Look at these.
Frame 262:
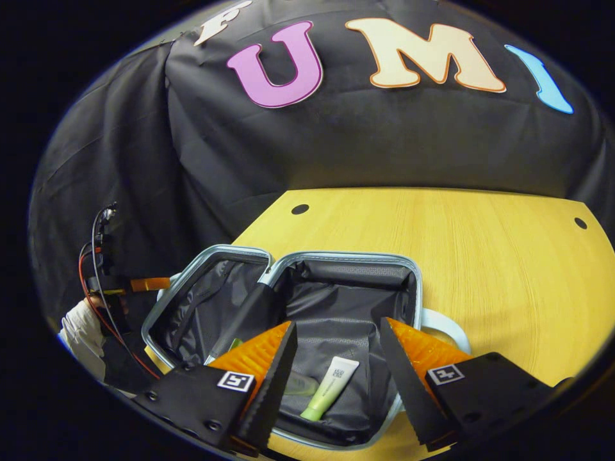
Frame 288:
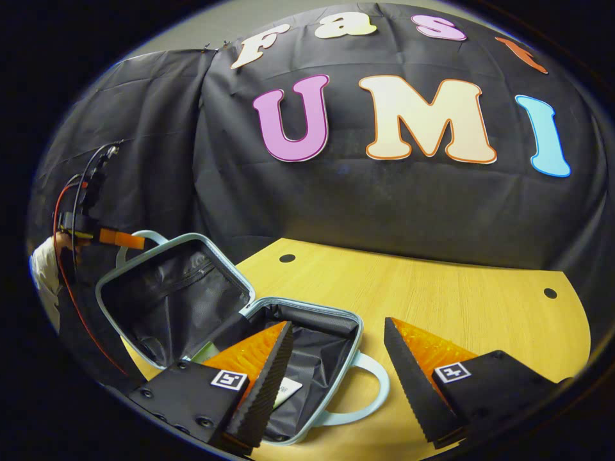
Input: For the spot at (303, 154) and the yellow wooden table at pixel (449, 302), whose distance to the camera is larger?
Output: the spot at (303, 154)
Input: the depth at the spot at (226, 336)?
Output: roughly 0.302 metres
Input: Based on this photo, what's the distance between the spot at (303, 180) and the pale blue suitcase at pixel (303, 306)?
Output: roughly 0.437 metres
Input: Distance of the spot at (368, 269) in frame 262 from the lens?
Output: roughly 0.281 metres
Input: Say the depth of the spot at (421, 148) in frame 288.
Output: roughly 0.447 metres
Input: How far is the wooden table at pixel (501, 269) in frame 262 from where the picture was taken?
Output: roughly 0.234 metres
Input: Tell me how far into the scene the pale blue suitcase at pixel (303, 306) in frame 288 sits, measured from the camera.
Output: roughly 0.348 metres
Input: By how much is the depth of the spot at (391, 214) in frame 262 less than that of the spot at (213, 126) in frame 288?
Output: 0.200 metres
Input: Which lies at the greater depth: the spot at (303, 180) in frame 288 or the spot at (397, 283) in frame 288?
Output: the spot at (303, 180) in frame 288
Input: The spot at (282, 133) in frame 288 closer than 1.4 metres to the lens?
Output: yes
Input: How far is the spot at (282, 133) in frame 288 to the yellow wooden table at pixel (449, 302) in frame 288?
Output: roughly 0.705 metres
